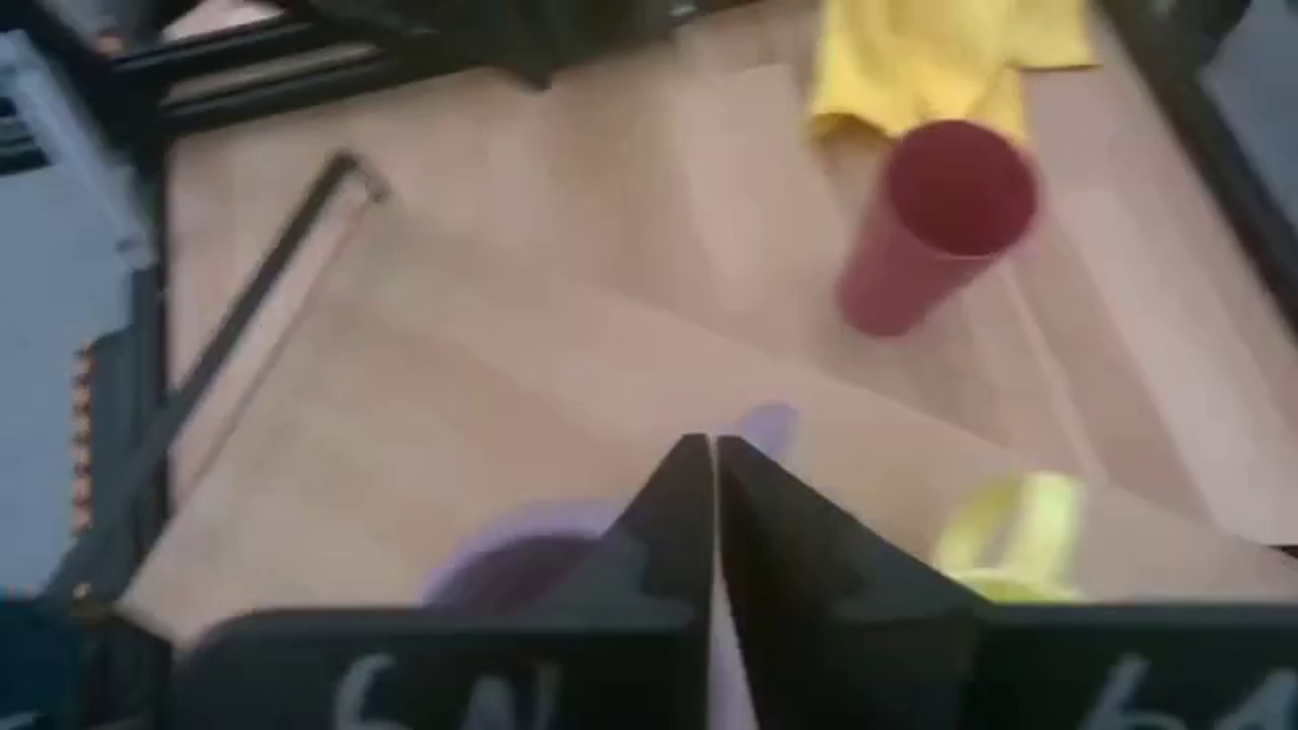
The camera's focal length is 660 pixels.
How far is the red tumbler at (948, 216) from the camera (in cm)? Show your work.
True size: about 12.9 cm
Edge pixels: (902, 333), (984, 128)
Size in the image = sqrt((984 - 902)^2 + (333 - 128)^2) = 221 px
Distance = focal length * true size / size in the image = 660 * 12.9 / 221 = 38.5 cm
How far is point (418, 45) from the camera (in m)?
0.483
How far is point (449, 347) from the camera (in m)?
0.280
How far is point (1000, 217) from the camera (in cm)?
33.4
